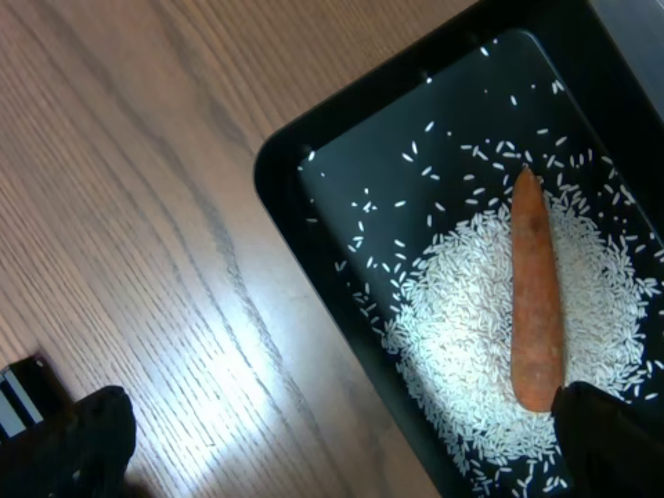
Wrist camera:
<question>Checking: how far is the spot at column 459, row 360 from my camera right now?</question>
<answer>10.1 in</answer>
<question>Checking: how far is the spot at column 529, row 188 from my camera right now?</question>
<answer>9.3 in</answer>
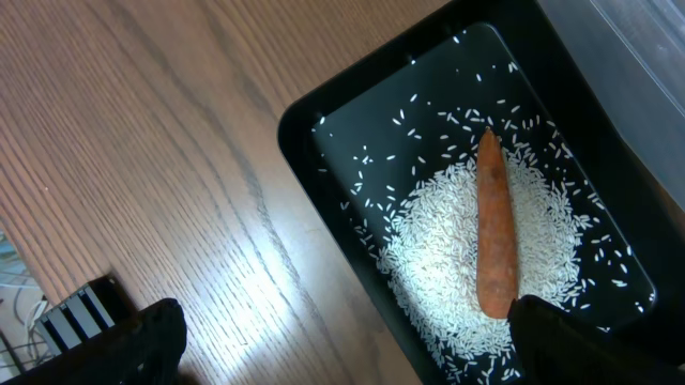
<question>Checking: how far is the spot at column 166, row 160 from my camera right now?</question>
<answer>11.0 in</answer>
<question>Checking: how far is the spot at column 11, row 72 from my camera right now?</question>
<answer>11.4 in</answer>
